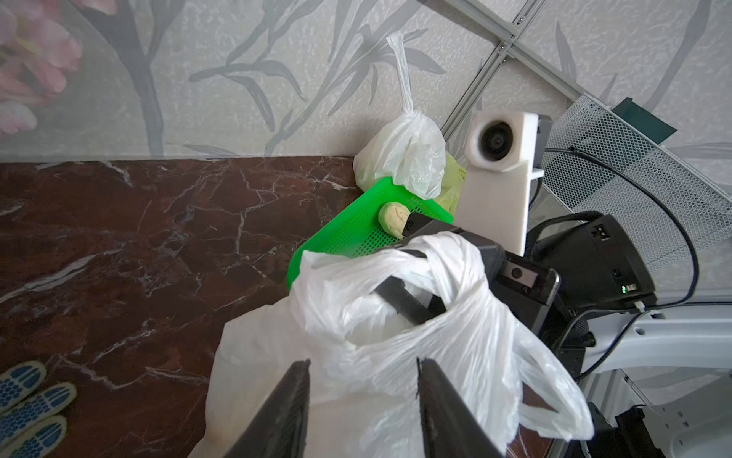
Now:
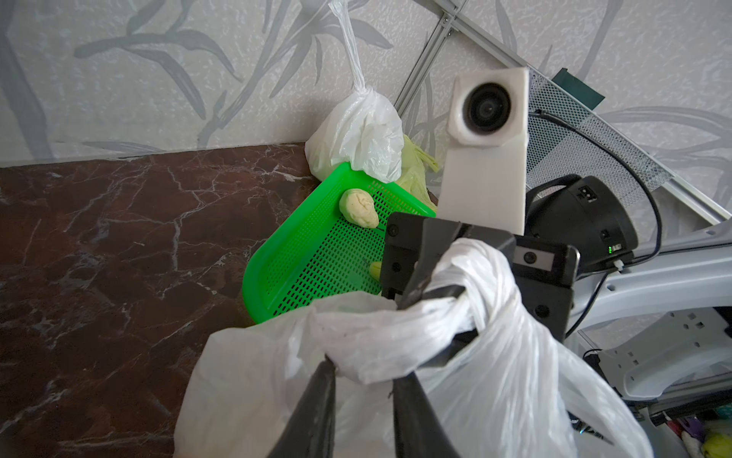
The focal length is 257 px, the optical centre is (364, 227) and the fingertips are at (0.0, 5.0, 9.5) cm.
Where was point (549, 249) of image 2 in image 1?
[534, 269]
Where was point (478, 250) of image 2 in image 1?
[453, 240]
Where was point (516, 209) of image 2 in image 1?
[516, 230]
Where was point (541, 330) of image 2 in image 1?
[503, 308]
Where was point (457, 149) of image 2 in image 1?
[473, 171]
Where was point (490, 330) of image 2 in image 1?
[463, 303]
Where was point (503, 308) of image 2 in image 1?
[473, 288]
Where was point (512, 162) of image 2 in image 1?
[515, 187]
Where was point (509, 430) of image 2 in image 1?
[471, 376]
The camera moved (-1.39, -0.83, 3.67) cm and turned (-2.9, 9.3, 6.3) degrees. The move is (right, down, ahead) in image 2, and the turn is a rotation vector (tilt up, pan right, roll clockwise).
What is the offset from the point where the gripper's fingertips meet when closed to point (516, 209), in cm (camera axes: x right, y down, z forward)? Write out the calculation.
In image 1: (516, 230)
Lens distortion: small
Corrected for the turn = (516, 230) rotated by (2.9, -9.3, -6.3) degrees = (463, 204)
Shift in x = 463 - 516 = -53 px
Pixels from centre = 463 - 364 = 99 px
Depth = (focal length * move right - pixels from centre * move ahead) / shift = (257 * (-1.39) - 99 * 3.67) / (-53) = (-357.23 - 363.33) / (-53) = -720.56 / (-53) = 13.6 cm
Right of the camera = (x - centre x) * depth / focal length = (516 - 364) * 13.6 / 257 = 8.0 cm
Down from the camera = (y - centre y) * depth / focal length = (209 - 227) * 13.6 / 257 = -1.0 cm
From the fingertips = (right, down, depth) - fingertips = (8.0, -1.0, 13.6) - (0.0, 5.0, 9.5) = (8.0, -6.0, 4.1) cm
Between the fingers? no
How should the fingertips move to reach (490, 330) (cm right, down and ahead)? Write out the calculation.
In image 1: (463, 303)
Lens distortion: small
Corrected for the turn = (463, 303) rotated by (2.9, -9.3, -6.3) degrees = (423, 277)
Shift in x = 423 - 490 = -67 px
Pixels from centre = 423 - 364 = 59 px
Depth = (focal length * move right - pixels from centre * move ahead) / shift = (257 * (-1.39) - 59 * 3.67) / (-67) = (-357.23 - 216.53) / (-67) = -573.76 / (-67) = 8.6 cm
Right of the camera ≈ 4.2 cm
Down from the camera ≈ 3.2 cm
From the fingertips = (right, down, depth) - fingertips = (4.2, 3.2, 8.6) - (0.0, 5.0, 9.5) = (4.2, -1.8, -0.9) cm
Between the fingers? no
